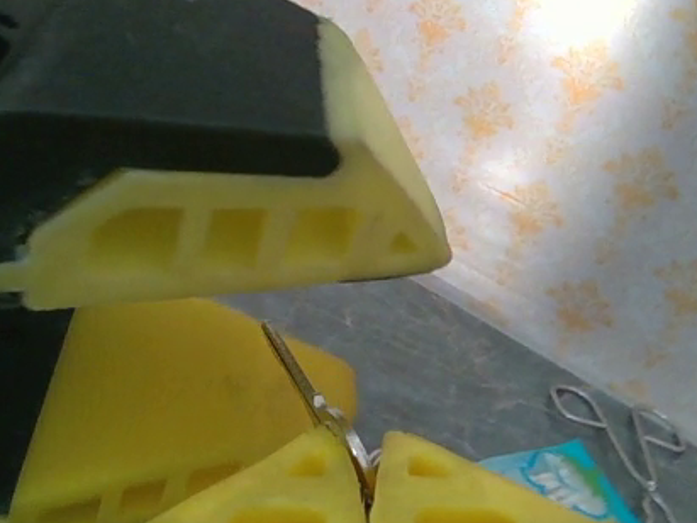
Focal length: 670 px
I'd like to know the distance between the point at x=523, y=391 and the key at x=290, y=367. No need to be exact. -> Roughly 42 centimetres in a straight line.
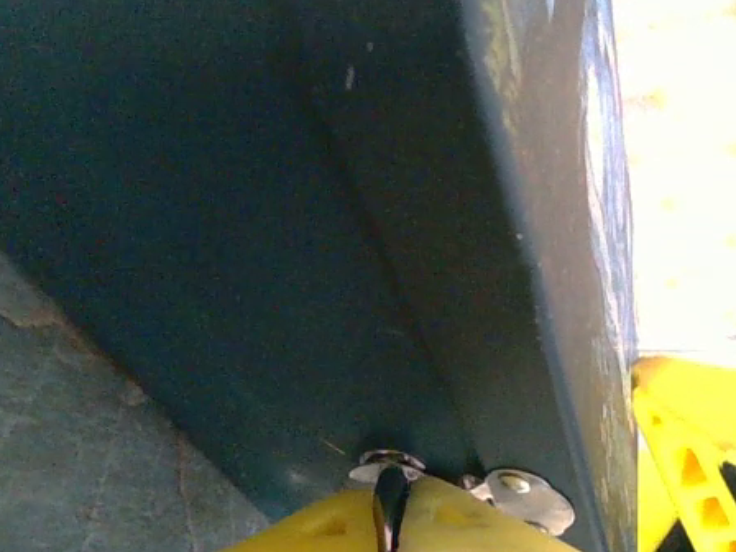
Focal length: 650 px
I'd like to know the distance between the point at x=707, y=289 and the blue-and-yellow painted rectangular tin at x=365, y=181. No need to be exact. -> Roughly 82 centimetres in a straight line.
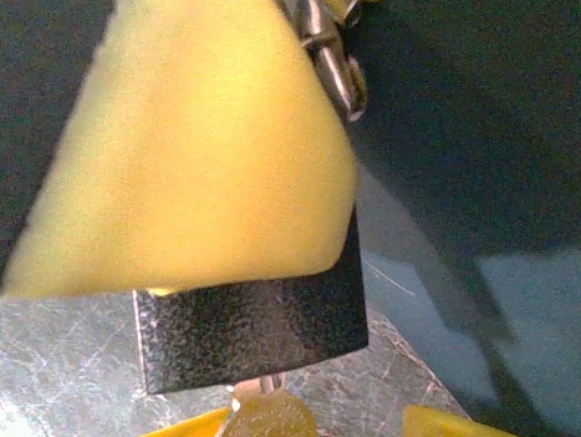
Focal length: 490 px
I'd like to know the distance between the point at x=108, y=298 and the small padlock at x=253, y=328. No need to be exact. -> Roughly 9 centimetres in a straight line.
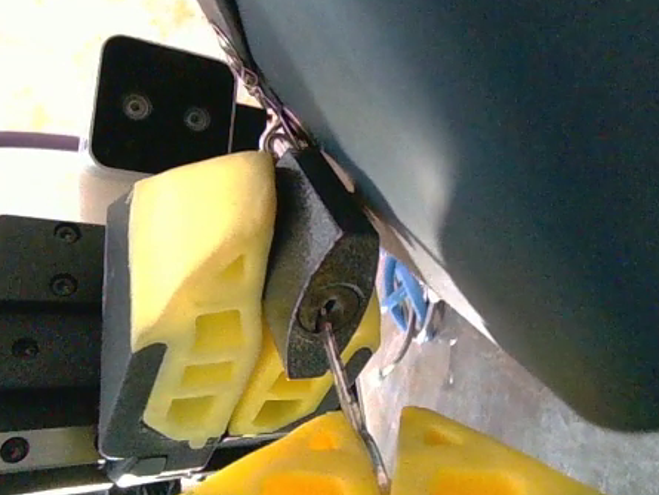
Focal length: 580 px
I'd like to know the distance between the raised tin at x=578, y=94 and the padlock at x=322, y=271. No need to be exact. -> Roughly 6 centimetres in a straight line.
